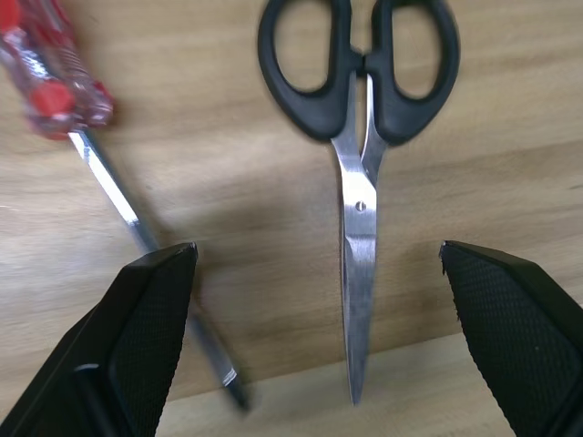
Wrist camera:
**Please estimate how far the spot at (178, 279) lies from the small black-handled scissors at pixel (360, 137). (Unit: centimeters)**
~6.8 centimetres.

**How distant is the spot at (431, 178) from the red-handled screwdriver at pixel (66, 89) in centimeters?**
~10.6 centimetres.

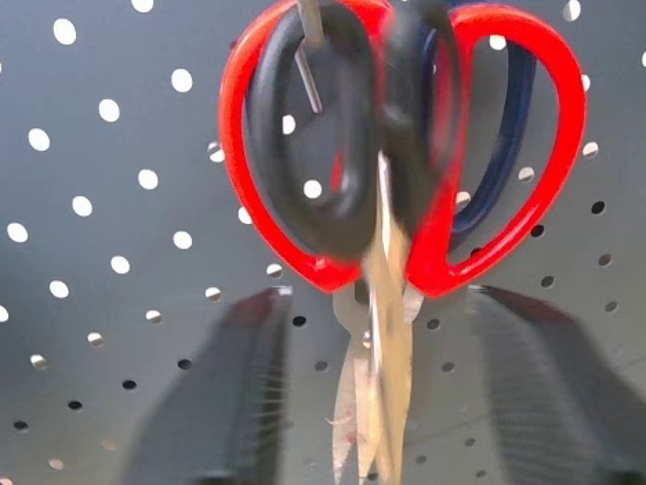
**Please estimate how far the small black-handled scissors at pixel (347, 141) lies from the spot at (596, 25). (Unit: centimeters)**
~10.2 centimetres.

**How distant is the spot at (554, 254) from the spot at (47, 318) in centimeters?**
~17.5 centimetres.

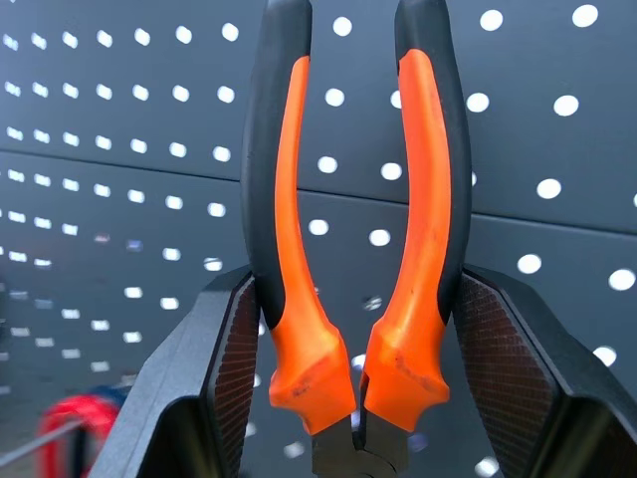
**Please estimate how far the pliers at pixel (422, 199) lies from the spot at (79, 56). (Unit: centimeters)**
~18.7 centimetres.

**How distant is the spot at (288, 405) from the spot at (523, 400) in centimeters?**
~4.5 centimetres.

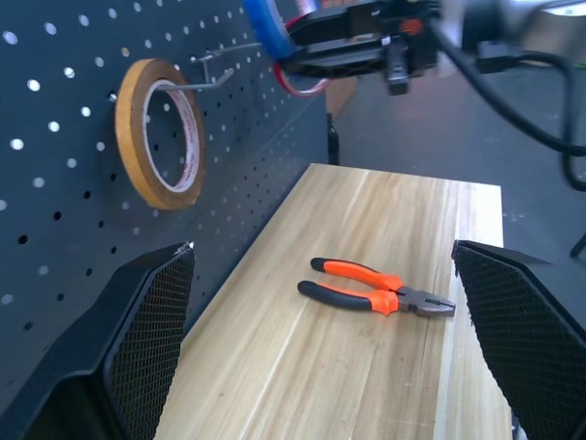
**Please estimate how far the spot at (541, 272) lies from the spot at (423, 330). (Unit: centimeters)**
~30.5 centimetres.

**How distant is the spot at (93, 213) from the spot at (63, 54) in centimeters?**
~9.4 centimetres.

